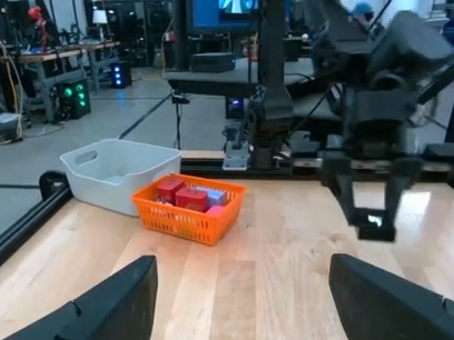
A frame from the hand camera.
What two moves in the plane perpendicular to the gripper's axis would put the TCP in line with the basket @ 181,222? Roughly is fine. Left: 0.05 m and down: 0.15 m.
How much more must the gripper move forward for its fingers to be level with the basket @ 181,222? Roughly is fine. ~0.39 m.
